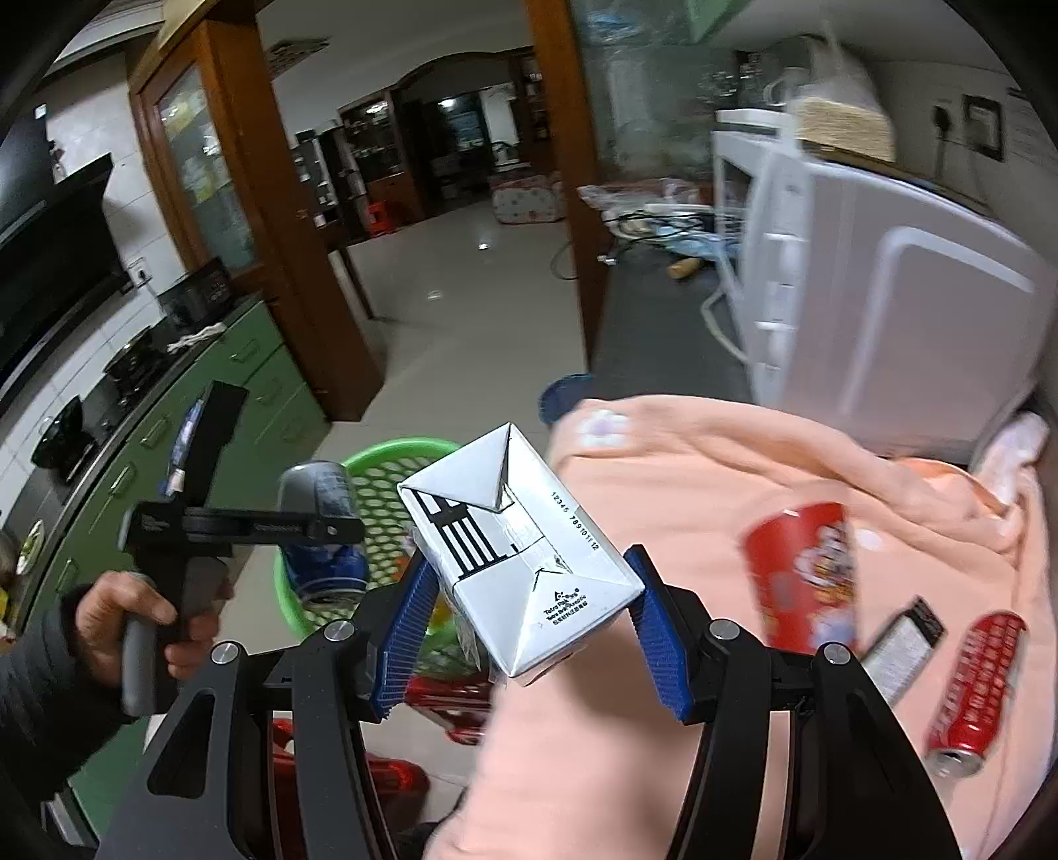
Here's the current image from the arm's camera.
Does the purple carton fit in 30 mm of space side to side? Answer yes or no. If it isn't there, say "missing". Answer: missing
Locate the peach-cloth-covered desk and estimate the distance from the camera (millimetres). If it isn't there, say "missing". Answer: (695, 497), 303 mm
